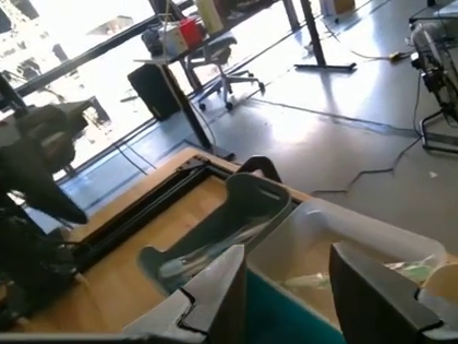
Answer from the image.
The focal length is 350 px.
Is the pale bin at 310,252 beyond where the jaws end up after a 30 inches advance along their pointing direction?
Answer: no
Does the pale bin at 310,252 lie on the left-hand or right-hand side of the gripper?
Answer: Easy: right.
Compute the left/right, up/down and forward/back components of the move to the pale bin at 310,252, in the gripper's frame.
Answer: Go 2.2 inches to the right, 7.1 inches down and 12.5 inches forward.
